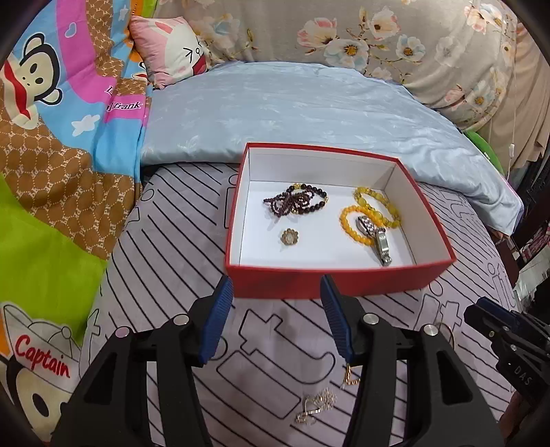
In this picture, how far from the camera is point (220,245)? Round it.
23 cm
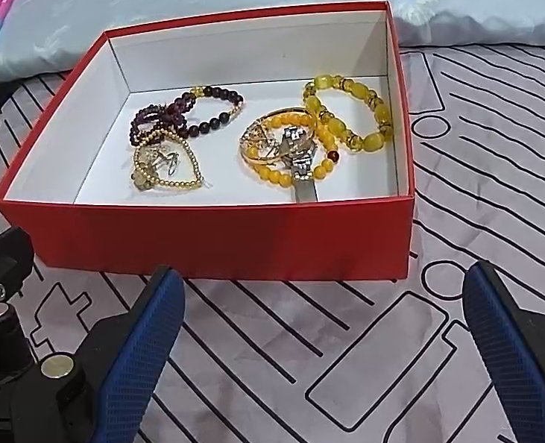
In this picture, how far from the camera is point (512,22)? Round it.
31 cm
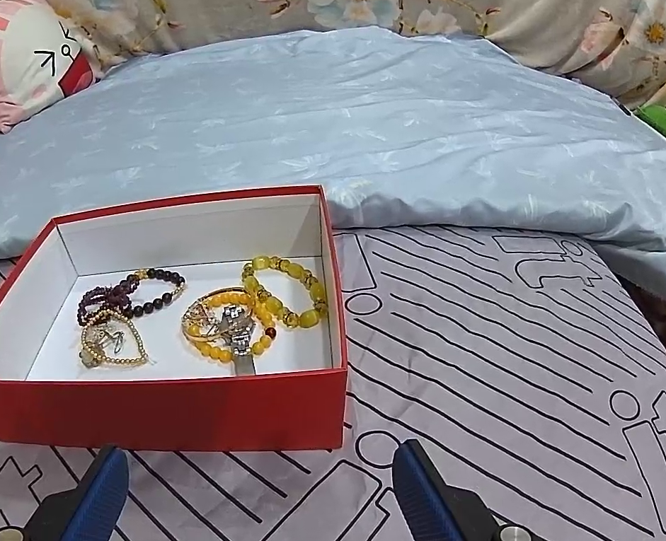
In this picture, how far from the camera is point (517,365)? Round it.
27 cm
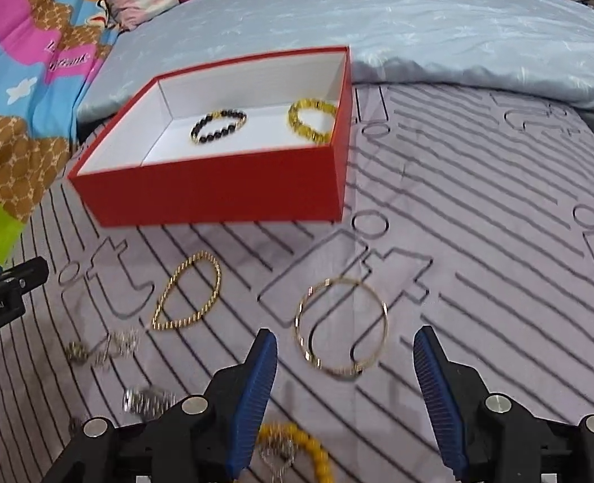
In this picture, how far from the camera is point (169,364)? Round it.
20 cm
